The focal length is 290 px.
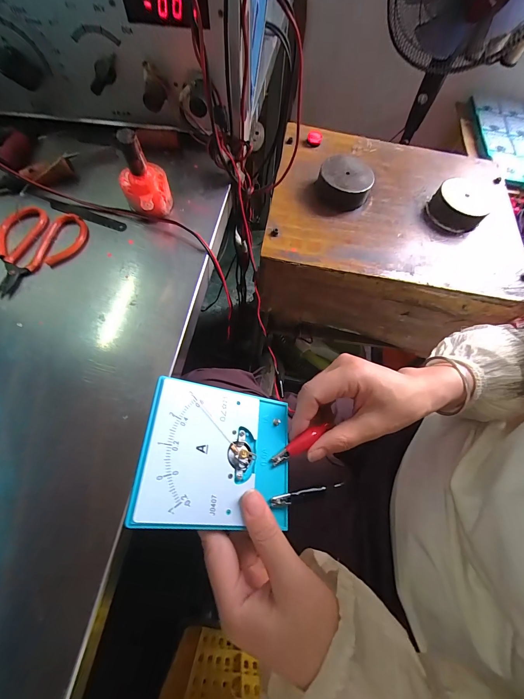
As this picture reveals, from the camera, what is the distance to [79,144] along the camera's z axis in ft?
1.209

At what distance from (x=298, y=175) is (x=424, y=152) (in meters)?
0.275

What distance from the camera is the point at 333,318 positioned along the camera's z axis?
594 millimetres

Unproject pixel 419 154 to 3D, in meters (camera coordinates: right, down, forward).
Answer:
(0.318, -0.392, 0.586)

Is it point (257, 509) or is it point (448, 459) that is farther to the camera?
point (448, 459)

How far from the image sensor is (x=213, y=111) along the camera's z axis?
11.77 inches

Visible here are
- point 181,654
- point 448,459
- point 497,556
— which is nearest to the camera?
point 497,556

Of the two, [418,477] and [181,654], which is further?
[181,654]

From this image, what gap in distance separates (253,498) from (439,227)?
554 mm

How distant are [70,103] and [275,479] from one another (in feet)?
1.579

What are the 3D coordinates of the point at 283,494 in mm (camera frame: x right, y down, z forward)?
(17, 111, 223)

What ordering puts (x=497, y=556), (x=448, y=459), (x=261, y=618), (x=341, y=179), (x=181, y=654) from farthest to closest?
1. (x=181, y=654)
2. (x=341, y=179)
3. (x=448, y=459)
4. (x=497, y=556)
5. (x=261, y=618)

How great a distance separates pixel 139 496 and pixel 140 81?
1.394ft

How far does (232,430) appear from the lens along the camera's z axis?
0.741ft

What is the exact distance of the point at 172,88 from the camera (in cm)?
33.5

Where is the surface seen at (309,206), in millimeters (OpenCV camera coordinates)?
(85, -253, 516)

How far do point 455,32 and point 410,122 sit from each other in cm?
28.6

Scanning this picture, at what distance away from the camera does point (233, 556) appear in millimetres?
197

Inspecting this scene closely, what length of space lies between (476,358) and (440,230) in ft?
1.066

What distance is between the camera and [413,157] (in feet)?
1.917

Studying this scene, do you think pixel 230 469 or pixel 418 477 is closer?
pixel 230 469

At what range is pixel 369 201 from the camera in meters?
0.526

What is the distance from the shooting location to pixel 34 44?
304 millimetres
